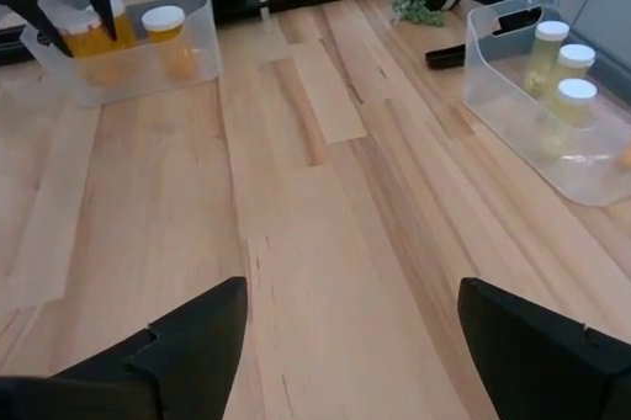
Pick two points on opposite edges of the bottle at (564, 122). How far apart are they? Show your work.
True size ≈ 6.2 cm
Endpoints: (551, 158), (581, 79)
Apparent size = √((581 - 551)² + (158 - 79)²) = 85 px
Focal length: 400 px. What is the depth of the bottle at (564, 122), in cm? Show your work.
Distance from the camera = focal length · true size / apparent size = 400 · 6.2 / 85 = 29.2 cm
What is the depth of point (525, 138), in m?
0.34
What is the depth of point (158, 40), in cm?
42.9
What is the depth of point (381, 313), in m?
0.27
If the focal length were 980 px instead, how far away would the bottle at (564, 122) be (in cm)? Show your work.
Distance from the camera = focal length · true size / apparent size = 980 · 6.2 / 85 = 71.5 cm
